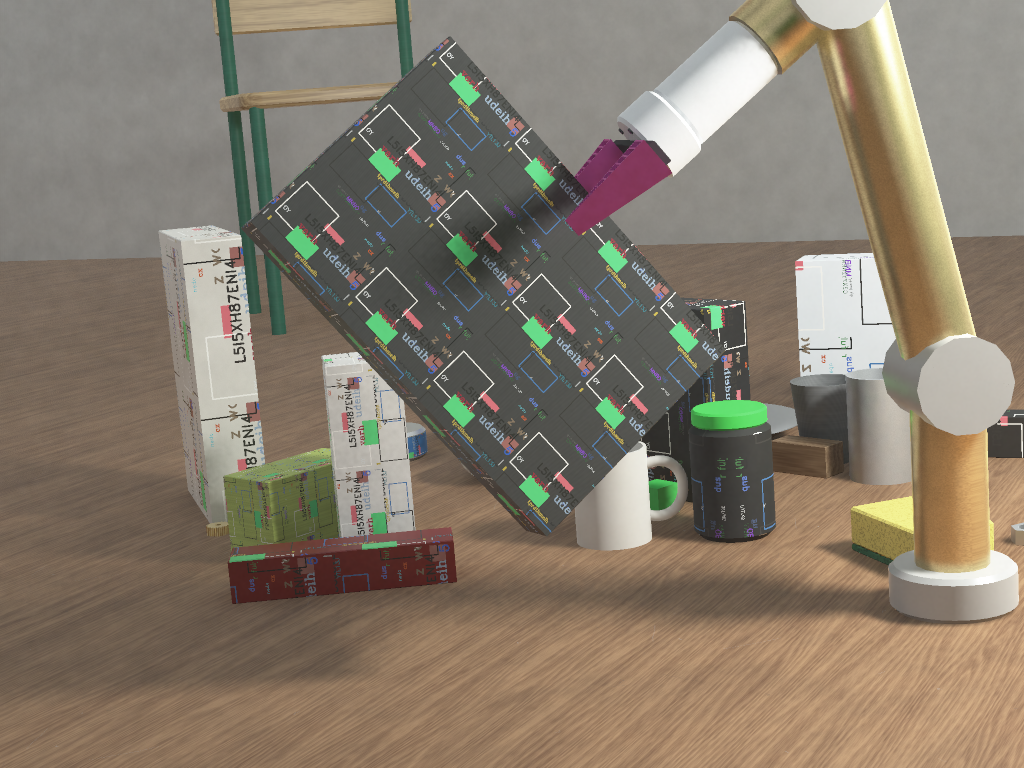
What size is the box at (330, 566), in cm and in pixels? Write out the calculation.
Real size: about 19.6 cm
Opposite edges: (229, 576), (454, 554)
Size in pixels = sqrt((454 - 229)^2 + (576 - 554)^2) = 226 px
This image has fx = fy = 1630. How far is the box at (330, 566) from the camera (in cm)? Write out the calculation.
Distance from the camera = focal length * real size / size in pixels = 1630 * 19.6 / 226 = 141.4 cm
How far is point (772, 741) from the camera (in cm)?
103.9
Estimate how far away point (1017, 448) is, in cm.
172.1
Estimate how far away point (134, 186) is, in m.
5.164
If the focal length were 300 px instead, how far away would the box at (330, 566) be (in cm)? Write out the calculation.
Distance from the camera = focal length * real size / size in pixels = 300 * 19.6 / 226 = 26.0 cm
